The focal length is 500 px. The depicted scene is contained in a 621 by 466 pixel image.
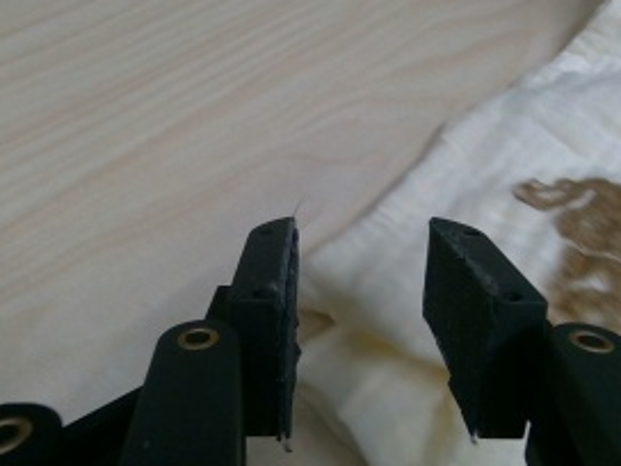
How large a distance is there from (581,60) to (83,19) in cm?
20.5

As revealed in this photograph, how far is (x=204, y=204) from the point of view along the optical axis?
0.16 meters

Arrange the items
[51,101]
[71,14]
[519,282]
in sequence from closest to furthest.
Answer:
[519,282]
[51,101]
[71,14]

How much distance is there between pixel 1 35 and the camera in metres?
0.19

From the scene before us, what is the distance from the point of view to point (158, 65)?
0.19 metres

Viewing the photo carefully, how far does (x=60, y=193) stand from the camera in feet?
0.53

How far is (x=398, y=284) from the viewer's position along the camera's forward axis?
0.458ft

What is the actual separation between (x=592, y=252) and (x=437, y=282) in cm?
9.3

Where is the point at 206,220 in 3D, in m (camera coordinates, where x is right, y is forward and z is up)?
(-0.033, 0.159, 0.004)

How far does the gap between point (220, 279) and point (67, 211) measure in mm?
55

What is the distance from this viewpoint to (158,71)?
18.8 cm

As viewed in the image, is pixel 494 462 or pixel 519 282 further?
pixel 494 462

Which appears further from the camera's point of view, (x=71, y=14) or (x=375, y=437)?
(x=71, y=14)

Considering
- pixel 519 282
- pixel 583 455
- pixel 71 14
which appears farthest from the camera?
pixel 71 14

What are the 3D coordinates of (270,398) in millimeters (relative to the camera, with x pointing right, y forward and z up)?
(-6, 77, -25)

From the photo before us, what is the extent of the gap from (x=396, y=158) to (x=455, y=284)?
0.09 m

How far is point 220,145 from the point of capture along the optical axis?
174 millimetres

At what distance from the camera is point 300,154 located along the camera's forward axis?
0.17 m

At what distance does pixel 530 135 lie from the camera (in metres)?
0.18

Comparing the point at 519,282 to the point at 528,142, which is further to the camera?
the point at 528,142

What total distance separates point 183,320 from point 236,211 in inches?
1.54

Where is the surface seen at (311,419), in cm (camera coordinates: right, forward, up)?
(0.0, 13.3, -5.0)

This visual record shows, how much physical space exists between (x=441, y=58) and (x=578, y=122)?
0.192 ft
